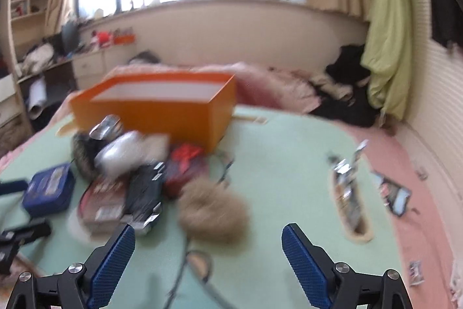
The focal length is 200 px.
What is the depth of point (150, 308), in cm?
10.6
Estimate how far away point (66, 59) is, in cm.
124.1
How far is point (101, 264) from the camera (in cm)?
6.9
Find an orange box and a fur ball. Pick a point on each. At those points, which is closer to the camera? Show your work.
Orange box: pixel (189, 106), depth ≈ 20.1 cm
Fur ball: pixel (212, 213), depth ≈ 13.6 cm
Compare the depths: 13.6 < 20.1
Closer to the camera: fur ball
